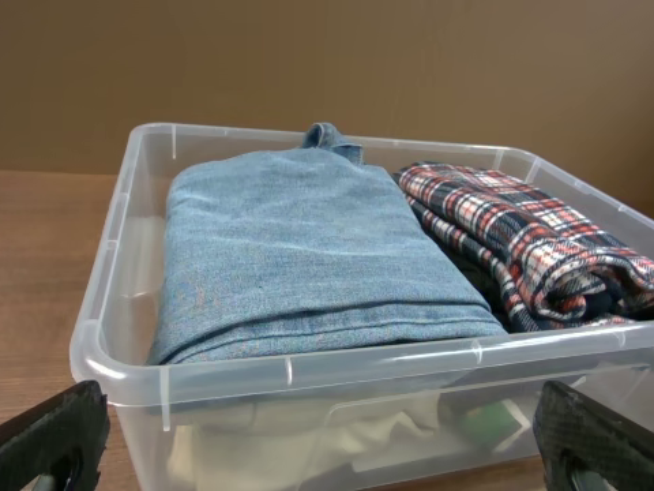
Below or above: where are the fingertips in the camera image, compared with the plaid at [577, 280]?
Below
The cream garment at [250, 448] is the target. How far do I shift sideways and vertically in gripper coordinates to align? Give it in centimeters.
left: 3.4, then down: 10.2
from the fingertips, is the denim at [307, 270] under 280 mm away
Yes
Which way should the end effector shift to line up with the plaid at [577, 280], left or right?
right
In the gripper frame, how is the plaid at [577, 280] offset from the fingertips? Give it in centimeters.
right: 14.0, then down: 5.1, then forward: 14.0
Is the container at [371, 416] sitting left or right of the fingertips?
right
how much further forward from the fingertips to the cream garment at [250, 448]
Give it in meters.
0.072
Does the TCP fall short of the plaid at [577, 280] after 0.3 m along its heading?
No
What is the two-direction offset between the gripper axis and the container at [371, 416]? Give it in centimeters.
right: 2.3, then down: 9.5
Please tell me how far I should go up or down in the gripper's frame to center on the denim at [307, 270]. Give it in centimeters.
down: 4.2
